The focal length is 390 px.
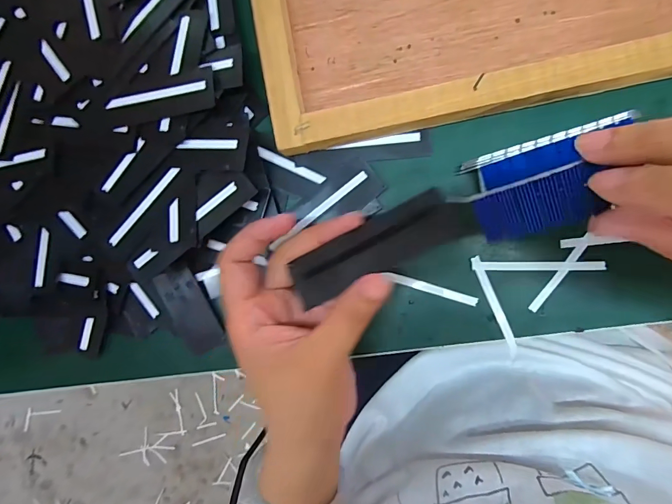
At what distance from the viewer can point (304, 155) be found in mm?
262

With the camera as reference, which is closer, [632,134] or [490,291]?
[632,134]

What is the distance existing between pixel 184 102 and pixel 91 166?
7.2cm

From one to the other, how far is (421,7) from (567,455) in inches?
12.08

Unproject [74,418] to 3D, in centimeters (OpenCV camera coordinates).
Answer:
(-77.8, 49.7, 123.8)

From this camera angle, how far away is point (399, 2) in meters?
0.244

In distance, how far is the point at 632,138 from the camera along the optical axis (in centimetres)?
12.3

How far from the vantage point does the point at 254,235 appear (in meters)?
0.205

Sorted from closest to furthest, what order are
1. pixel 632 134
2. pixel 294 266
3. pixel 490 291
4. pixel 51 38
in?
pixel 632 134 → pixel 294 266 → pixel 490 291 → pixel 51 38

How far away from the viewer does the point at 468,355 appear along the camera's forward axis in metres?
0.346

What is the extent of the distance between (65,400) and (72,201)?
1247 millimetres

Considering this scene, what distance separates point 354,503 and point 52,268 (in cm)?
29.1

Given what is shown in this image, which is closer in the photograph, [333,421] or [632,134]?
[632,134]

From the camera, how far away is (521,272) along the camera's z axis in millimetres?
237

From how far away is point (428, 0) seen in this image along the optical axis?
24.0cm

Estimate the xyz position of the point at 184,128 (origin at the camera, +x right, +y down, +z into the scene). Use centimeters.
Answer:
(-9.5, -7.9, 25.4)

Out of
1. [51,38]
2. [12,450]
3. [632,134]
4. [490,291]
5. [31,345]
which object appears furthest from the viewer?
[12,450]

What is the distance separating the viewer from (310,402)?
0.660ft

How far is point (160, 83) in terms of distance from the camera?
261 mm

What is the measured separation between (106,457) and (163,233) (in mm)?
1297

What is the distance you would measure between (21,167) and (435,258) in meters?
0.274

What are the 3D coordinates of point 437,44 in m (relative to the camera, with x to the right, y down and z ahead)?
(0.066, -0.133, 0.240)

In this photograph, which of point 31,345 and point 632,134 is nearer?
point 632,134
